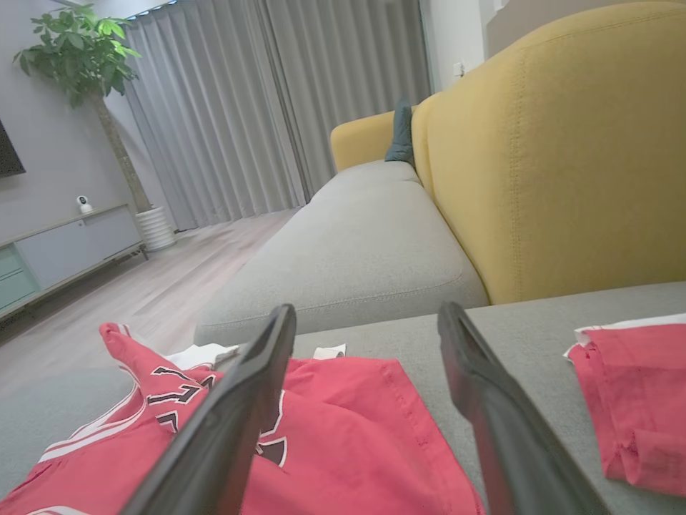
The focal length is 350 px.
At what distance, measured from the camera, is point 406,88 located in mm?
3406

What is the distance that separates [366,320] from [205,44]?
12.561 feet

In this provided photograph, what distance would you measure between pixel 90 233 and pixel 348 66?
258.3cm

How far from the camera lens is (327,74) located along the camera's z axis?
3463 millimetres

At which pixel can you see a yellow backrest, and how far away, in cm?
(583,157), 42.9 cm

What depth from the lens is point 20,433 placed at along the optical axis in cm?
39.2

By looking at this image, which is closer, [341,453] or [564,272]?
[341,453]

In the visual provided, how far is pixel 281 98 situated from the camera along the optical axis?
3575mm

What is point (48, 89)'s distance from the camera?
287.2 centimetres

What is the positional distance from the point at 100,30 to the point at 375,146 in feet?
7.805

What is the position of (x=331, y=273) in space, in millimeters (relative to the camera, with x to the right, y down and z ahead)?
(-22, 31, 680)

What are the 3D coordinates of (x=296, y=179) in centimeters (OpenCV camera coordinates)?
(-47.7, -80.2, 374.4)

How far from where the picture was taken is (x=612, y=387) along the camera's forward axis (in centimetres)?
19.6

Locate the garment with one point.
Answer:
(346, 429)

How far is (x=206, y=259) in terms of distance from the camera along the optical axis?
2598 millimetres

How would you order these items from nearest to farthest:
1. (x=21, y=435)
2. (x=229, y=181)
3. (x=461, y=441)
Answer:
(x=461, y=441) < (x=21, y=435) < (x=229, y=181)

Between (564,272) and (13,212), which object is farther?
(13,212)

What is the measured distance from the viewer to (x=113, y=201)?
3282 millimetres

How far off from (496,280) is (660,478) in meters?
0.431
